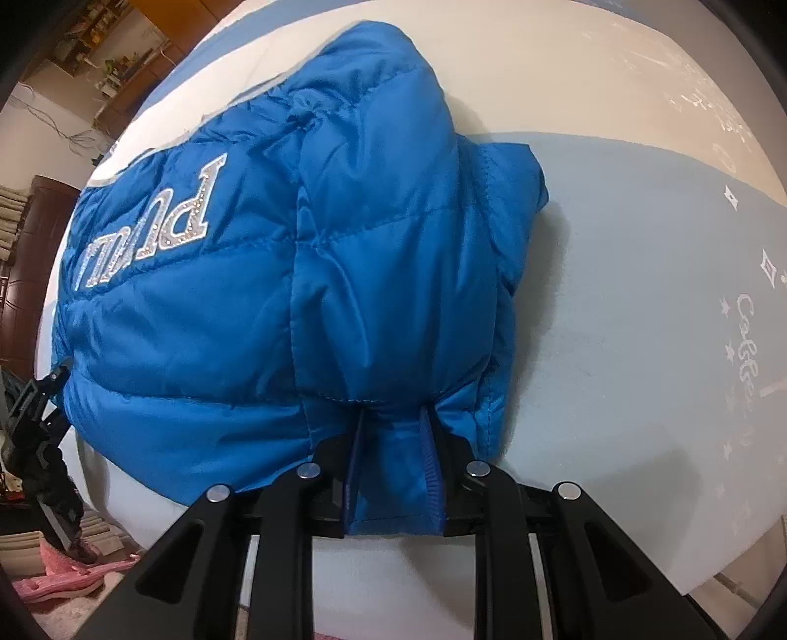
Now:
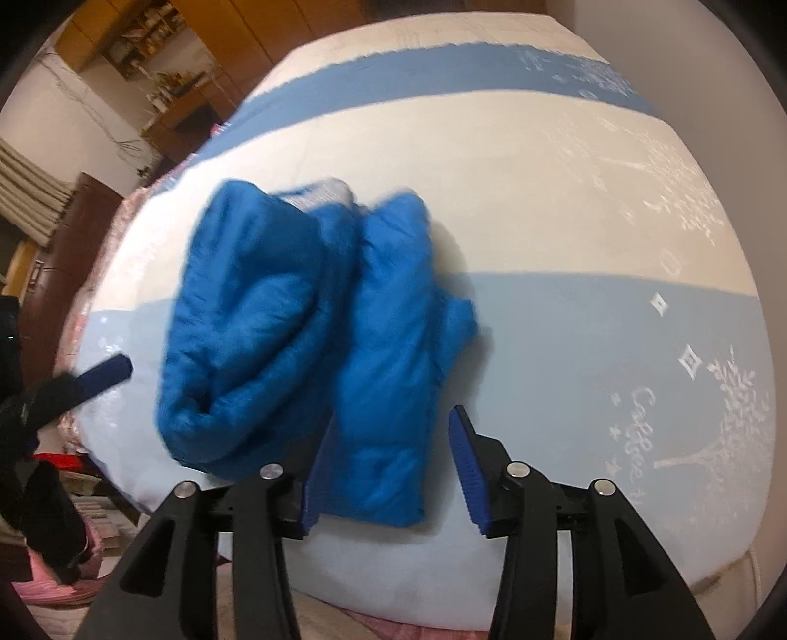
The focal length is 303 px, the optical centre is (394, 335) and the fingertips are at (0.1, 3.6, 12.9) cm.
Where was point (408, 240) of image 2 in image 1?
[388, 58]
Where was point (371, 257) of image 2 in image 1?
[330, 97]
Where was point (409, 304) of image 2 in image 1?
[420, 135]
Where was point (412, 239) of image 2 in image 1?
[395, 55]
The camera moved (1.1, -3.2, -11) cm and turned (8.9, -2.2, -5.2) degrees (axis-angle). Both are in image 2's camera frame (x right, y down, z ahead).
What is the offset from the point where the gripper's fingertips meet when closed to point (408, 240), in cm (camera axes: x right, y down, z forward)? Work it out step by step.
Same point in image 1: (388, 58)
Lens distortion: too large to triangulate
Depth ≈ 22.1 cm
Right of the camera ≈ 1.1 cm
Down from the camera ≈ -7.2 cm
Offset = (right, down, depth) - fingertips = (1.1, -7.2, 22.1) - (0.1, 3.6, 12.9) = (1.0, -10.8, 9.2) cm
Between the fingers? no
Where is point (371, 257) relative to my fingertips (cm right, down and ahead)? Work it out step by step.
Same point in image 1: (330, 97)
Lens distortion: too large to triangulate
Depth ≈ 22.7 cm
Right of the camera ≈ -1.7 cm
Down from the camera ≈ -6.0 cm
Offset = (right, down, depth) - fingertips = (-1.7, -6.0, 22.7) - (0.1, 3.6, 12.9) = (-1.8, -9.6, 9.8) cm
Between the fingers? no
